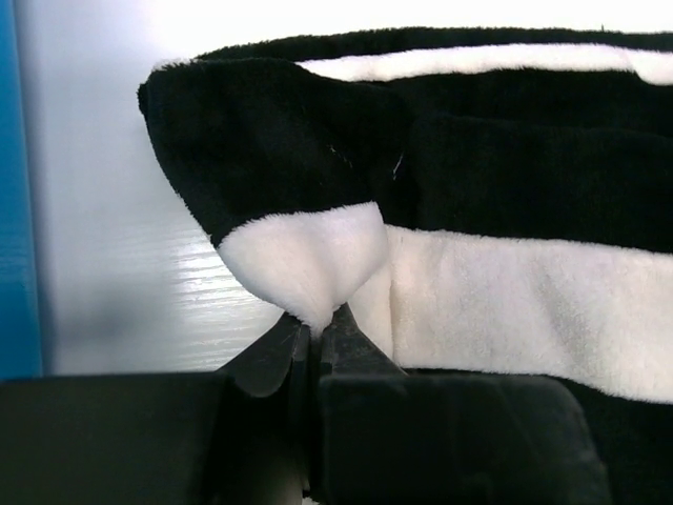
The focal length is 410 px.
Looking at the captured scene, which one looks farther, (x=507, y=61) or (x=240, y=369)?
(x=507, y=61)

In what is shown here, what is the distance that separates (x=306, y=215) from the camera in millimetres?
129

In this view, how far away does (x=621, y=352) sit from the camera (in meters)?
0.16

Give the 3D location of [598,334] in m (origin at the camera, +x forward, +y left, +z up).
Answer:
(0.157, -0.100, -0.029)

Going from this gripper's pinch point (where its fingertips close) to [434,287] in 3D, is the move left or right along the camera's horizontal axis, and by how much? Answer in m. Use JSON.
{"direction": "right", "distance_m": 0.041}

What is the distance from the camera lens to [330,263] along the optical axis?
12.7 centimetres

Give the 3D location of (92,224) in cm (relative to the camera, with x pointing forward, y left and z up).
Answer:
(18.3, 11.1, 1.5)

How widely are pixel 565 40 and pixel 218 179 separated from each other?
159 millimetres

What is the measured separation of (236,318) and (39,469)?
15.8cm

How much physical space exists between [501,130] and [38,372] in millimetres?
216

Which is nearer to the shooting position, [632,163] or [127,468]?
[127,468]

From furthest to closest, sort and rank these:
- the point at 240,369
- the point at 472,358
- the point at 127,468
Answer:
the point at 472,358, the point at 240,369, the point at 127,468

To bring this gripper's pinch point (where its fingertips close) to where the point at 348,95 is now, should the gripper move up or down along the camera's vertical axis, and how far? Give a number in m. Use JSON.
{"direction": "up", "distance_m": 0.078}

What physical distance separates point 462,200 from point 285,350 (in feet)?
0.32

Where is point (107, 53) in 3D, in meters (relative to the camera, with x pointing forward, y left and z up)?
(0.182, 0.104, 0.092)

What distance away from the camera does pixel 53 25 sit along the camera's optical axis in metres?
0.18

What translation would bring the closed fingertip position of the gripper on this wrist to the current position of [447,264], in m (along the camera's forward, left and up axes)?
(0.006, -0.046, 0.014)

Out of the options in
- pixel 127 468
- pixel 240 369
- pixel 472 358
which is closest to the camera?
pixel 127 468

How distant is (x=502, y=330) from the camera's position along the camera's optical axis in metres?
0.15

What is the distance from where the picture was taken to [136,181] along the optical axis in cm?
18.4

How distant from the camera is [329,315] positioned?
123 millimetres

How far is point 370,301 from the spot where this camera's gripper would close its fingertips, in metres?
0.02

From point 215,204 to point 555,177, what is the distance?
130 millimetres

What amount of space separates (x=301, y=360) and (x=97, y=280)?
5.32 inches

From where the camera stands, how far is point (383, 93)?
0.528 ft

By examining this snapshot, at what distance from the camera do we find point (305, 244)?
0.410 ft

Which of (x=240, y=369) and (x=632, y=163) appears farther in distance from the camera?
(x=632, y=163)
